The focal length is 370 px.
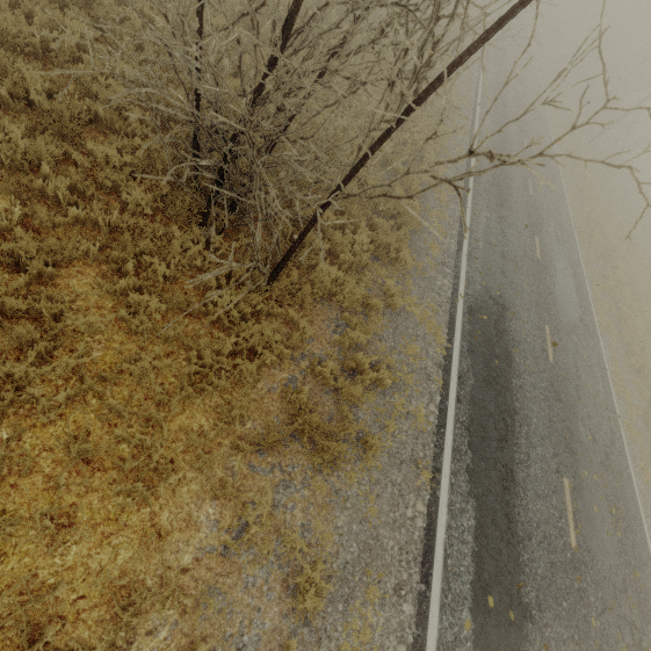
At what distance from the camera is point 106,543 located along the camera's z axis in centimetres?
444

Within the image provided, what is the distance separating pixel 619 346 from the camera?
15.1 meters

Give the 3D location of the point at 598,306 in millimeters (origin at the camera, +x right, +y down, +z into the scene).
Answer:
(11861, -815, 15605)

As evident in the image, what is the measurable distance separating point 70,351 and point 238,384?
2.30m

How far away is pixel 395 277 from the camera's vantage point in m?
9.15

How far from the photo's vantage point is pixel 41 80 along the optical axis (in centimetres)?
607

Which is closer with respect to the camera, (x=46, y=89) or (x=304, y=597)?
(x=304, y=597)

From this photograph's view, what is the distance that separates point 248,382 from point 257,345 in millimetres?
619

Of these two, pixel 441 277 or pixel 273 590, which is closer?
pixel 273 590

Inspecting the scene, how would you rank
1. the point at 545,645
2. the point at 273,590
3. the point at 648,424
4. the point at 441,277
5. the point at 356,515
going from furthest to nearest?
the point at 648,424, the point at 441,277, the point at 545,645, the point at 356,515, the point at 273,590

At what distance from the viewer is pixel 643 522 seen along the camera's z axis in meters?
9.83

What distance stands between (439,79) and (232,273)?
14.2 feet

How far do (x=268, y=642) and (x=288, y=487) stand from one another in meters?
1.74

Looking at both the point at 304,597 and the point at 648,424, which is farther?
the point at 648,424

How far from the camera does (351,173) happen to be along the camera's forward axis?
4.87 meters

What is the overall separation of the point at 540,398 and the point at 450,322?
3.20m

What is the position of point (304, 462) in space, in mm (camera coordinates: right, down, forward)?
(-315, 2138, 5871)

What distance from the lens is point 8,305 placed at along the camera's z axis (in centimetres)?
473

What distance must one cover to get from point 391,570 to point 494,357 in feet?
19.0

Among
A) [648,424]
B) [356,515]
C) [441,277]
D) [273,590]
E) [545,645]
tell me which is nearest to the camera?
[273,590]

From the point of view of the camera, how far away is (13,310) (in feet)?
15.7

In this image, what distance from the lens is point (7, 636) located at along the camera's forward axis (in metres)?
3.79
